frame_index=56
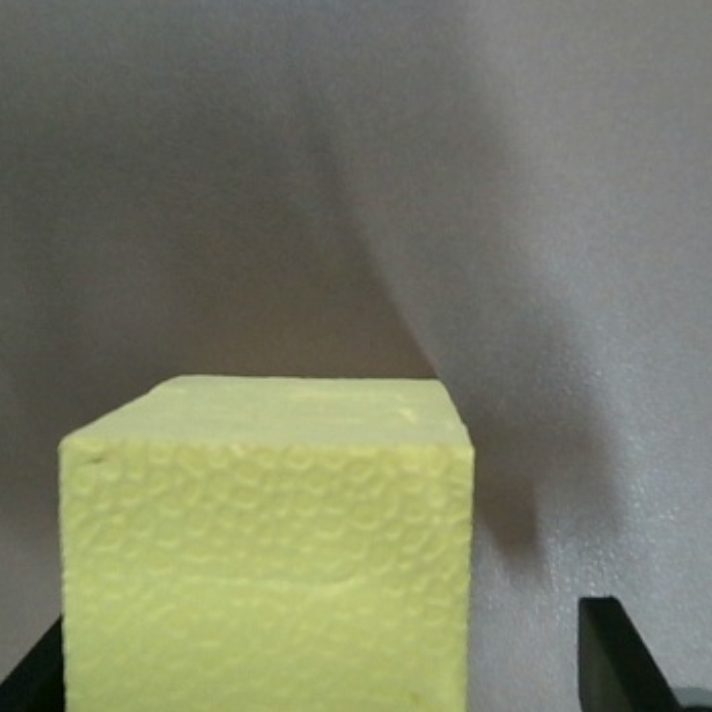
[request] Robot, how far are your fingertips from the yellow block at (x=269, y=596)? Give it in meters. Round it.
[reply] Distance is 0.06 m.
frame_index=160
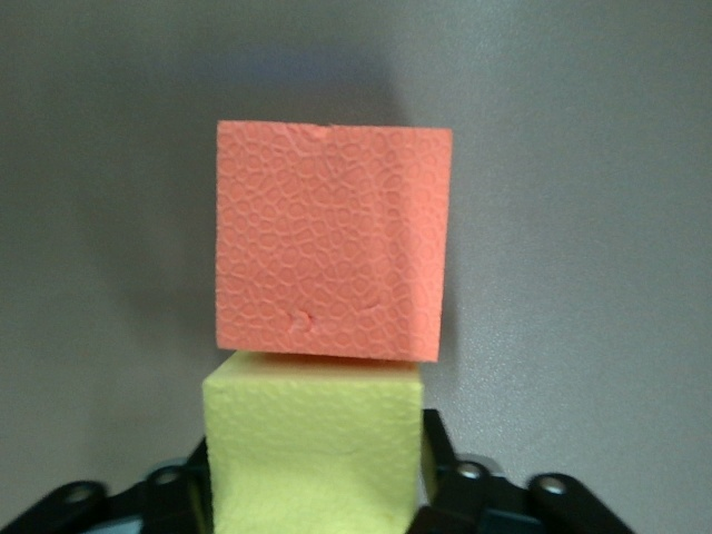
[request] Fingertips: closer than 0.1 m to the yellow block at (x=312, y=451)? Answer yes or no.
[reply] yes
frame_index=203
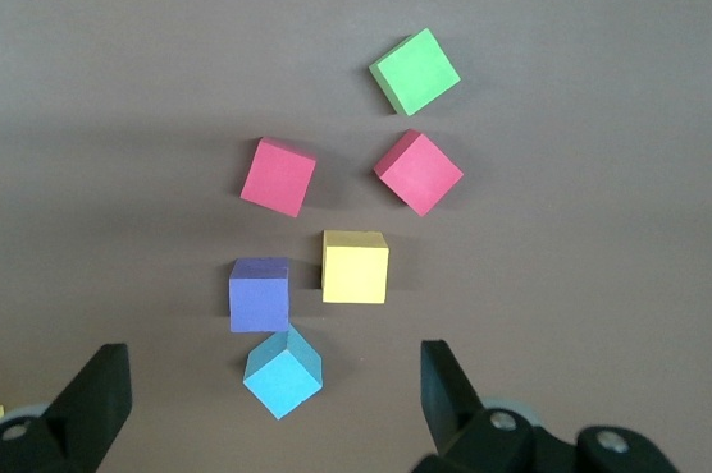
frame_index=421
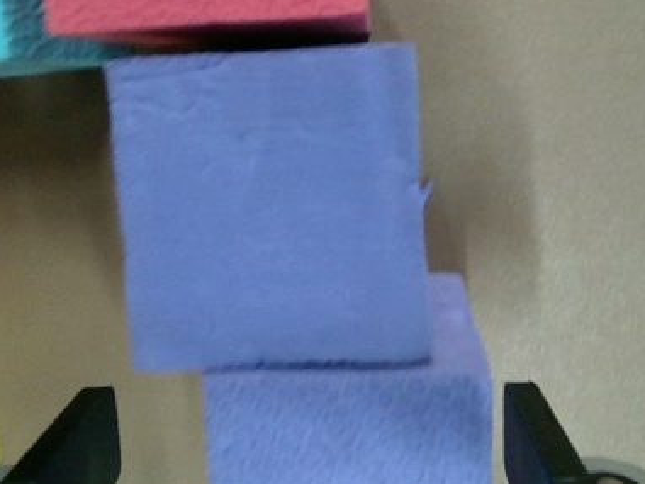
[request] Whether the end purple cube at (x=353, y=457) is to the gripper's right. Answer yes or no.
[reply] yes
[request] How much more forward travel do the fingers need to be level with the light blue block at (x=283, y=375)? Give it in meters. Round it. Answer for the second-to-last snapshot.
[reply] 0.33 m.
